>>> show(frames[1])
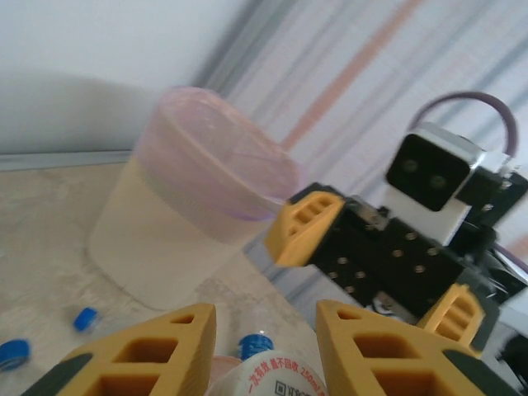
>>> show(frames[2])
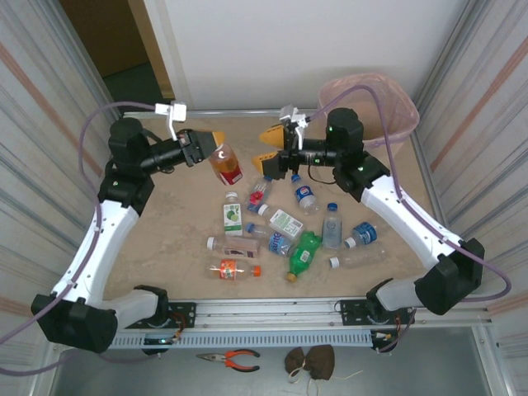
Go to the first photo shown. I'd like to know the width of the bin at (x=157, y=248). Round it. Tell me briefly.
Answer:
Best guess: 8 inches.
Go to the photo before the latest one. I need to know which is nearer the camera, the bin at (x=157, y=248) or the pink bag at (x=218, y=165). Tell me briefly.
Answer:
That would be the pink bag.
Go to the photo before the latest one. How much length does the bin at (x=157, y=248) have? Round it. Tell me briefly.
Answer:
Around 15 inches long.
